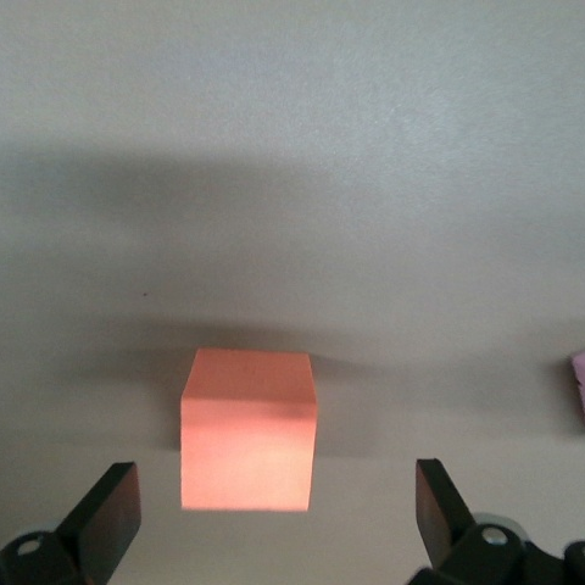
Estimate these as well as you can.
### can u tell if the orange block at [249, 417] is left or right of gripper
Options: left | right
left

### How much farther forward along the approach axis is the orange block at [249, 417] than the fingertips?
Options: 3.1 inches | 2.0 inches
2.0 inches

